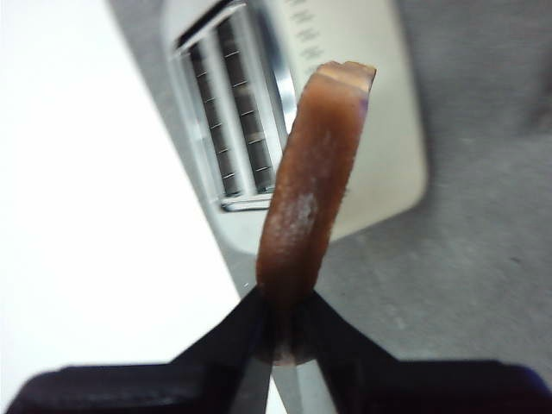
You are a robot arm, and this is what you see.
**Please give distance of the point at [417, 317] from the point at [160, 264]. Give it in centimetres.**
Close to 45.5 cm.

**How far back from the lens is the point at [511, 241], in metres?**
0.364 m, roughly.

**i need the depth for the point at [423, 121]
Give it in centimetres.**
It's 40.1 cm away.

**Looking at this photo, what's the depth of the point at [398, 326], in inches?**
Depth: 19.3 in.

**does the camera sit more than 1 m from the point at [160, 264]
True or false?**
false

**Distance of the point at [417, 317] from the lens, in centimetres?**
It's roughly 46.5 cm from the lens.

